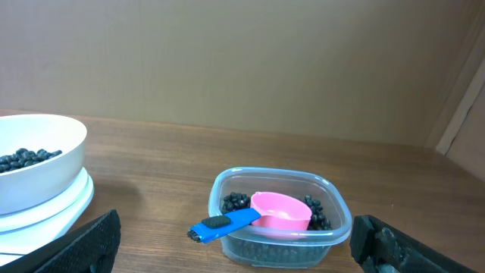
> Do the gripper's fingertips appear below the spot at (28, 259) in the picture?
no
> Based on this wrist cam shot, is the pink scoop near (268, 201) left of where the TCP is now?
no
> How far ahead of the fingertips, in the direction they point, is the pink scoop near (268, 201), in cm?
18.7
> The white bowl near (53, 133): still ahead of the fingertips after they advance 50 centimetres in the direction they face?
no
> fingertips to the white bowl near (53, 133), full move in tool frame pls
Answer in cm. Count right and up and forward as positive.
[-28.4, -7.7, 26.2]
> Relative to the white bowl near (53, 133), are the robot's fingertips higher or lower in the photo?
lower
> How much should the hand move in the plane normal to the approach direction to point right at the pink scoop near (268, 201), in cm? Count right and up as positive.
[3.6, -14.1]
